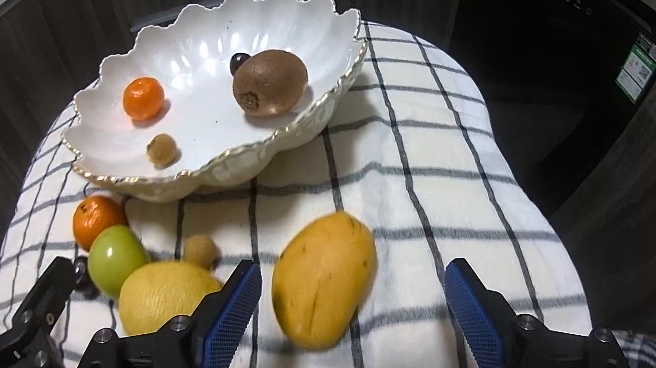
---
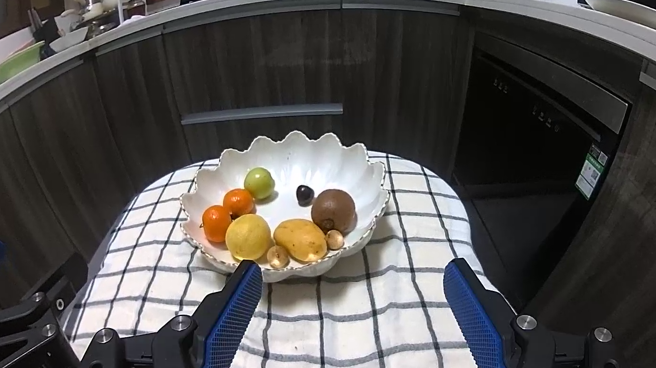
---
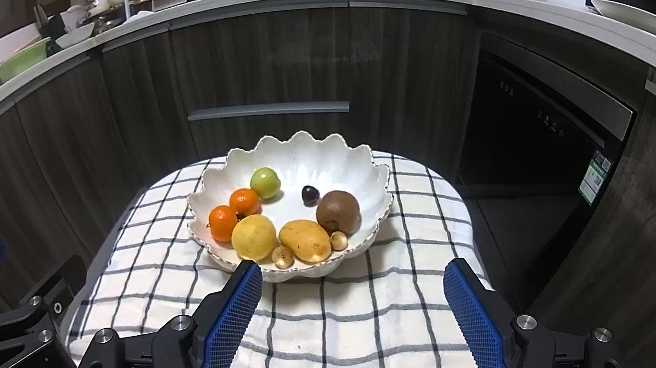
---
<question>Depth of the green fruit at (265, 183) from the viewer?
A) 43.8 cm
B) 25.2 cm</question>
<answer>A</answer>
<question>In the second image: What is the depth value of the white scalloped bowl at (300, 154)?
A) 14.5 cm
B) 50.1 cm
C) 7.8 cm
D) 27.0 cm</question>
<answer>B</answer>
